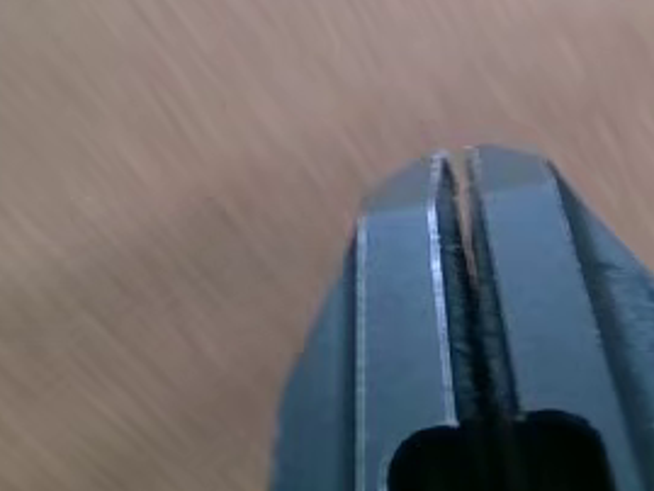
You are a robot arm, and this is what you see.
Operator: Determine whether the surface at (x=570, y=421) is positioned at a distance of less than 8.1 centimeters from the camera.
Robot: yes
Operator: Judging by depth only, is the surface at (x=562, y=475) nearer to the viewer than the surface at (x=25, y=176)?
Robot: yes
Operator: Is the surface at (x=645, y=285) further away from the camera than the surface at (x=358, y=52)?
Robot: no
